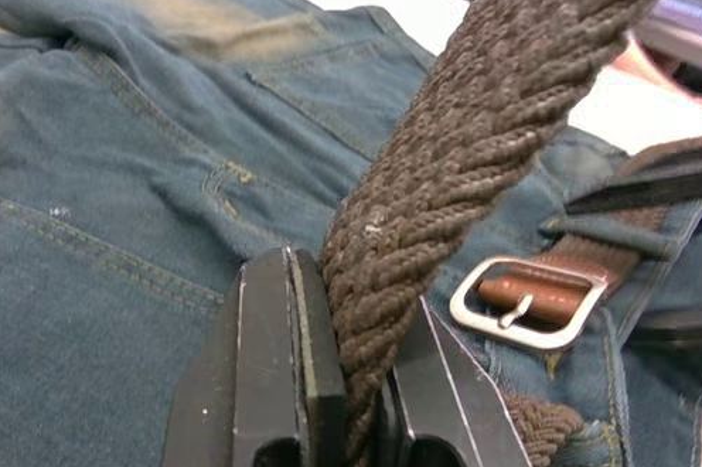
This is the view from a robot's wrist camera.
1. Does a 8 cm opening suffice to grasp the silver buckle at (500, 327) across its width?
Yes.
